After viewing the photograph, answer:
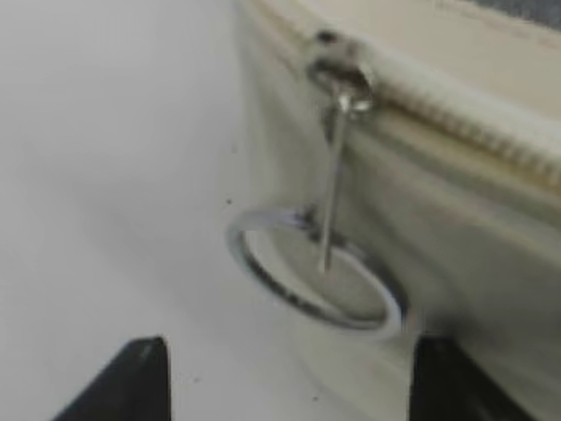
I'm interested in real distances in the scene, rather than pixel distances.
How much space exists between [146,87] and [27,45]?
0.139 ft

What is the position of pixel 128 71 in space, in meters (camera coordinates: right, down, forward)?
(-0.047, -0.043, 0.243)

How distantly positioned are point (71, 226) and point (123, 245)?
0.016 meters

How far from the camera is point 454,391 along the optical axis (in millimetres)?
100

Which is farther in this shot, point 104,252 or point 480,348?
point 104,252

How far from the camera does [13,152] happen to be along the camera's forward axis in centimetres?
22.9

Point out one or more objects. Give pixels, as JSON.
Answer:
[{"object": "zipper track", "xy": [528, 164]}]

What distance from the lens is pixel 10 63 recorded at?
0.804 feet

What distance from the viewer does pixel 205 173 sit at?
0.224 metres

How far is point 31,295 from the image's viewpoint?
0.678ft

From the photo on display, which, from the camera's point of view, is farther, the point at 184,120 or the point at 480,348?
the point at 184,120

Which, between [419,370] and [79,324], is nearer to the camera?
[419,370]

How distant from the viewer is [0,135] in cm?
23.2

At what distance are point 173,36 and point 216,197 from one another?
62mm

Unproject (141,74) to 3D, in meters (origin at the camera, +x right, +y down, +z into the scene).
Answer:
(-0.043, -0.042, 0.242)

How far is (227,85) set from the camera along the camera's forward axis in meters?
0.237

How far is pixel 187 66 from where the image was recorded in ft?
0.795
